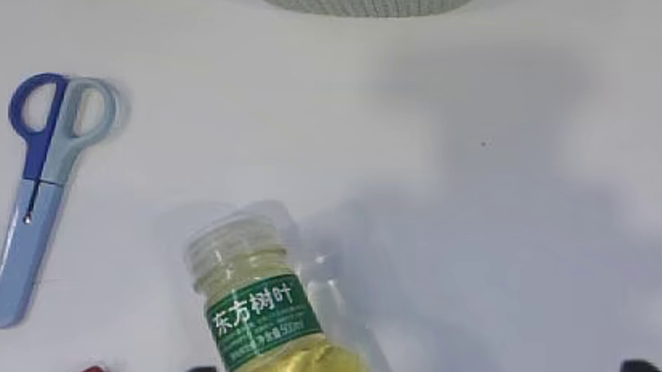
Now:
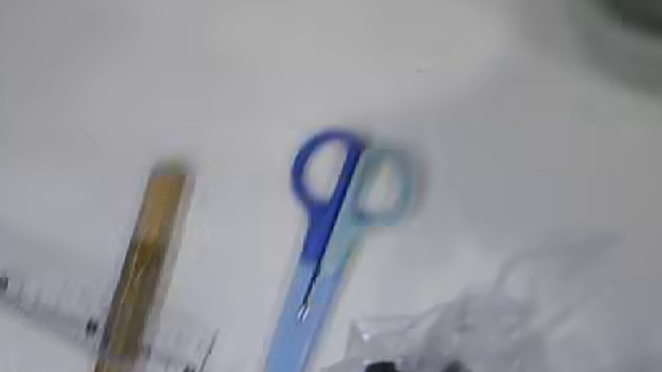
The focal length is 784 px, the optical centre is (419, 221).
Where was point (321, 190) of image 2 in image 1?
[37, 121]
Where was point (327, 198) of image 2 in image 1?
[42, 126]
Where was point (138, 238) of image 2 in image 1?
out of view
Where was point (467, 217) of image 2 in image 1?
[163, 123]
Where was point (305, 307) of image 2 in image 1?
[30, 213]
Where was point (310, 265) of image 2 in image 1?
[31, 181]
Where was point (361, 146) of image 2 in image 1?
[66, 80]
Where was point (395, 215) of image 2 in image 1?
[103, 130]
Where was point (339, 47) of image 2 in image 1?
[45, 9]
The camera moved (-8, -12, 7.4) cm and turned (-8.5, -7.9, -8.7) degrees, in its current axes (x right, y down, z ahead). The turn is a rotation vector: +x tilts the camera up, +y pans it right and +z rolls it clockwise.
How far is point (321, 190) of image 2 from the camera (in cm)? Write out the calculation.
Same point in image 1: (37, 121)
Lens distortion: small
Corrected for the turn = (37, 121) rotated by (8.5, 7.9, 8.7) degrees = (180, -40)
Disparity in y = -40 - 190 = -230 px
Pixels from centre = -40 - 221 = -261 px
Depth = (focal length · move down - pixels from centre · move ahead) / disparity = (784 · (-12) - (-261) · 7.4) / (-230) = (-9408 - (-1931.4)) / (-230) = -7476.6 / (-230) = 32.5 cm
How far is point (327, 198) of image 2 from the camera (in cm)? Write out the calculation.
Same point in image 1: (42, 126)
Lens distortion: small
Corrected for the turn = (42, 126) rotated by (8.5, 7.9, 8.7) degrees = (184, -34)
Disparity in y = -34 - 198 = -232 px
Pixels from centre = -34 - 221 = -255 px
Depth = (focal length · move down - pixels from centre · move ahead) / disparity = (784 · (-12) - (-255) · 7.4) / (-232) = (-9408 - (-1887)) / (-232) = -7521 / (-232) = 32.4 cm
